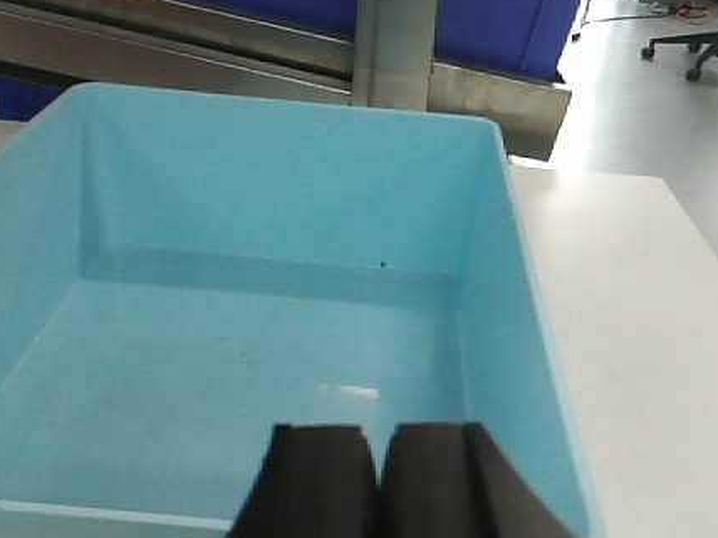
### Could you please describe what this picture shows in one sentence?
Two dark gripper fingers point toward an almost empty light blue bin on a white tabletop, with a metal frame and deep blue panels behind it.

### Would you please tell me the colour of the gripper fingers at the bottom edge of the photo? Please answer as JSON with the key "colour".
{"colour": "black"}

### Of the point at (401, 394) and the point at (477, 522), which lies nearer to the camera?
The point at (477, 522)

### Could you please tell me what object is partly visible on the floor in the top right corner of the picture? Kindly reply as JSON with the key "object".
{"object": "wheeled chair base"}

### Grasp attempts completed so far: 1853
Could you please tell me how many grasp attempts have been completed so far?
1853 grasp attempts

